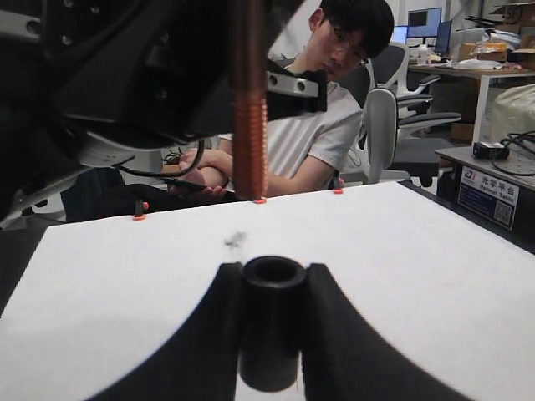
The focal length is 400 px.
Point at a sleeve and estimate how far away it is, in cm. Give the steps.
Location: (343, 134)
Opposite edges: (324, 162), (346, 115)
Apparent size = √((346 - 324)² + (162 - 115)²) = 52 px
Physical size ≈ 12.6 cm
Depth = focal length × physical size / apparent size = 400 × 12.6 / 52 = 96.9 cm
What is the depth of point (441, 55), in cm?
359.0
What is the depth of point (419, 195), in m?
0.712
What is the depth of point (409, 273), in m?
0.472
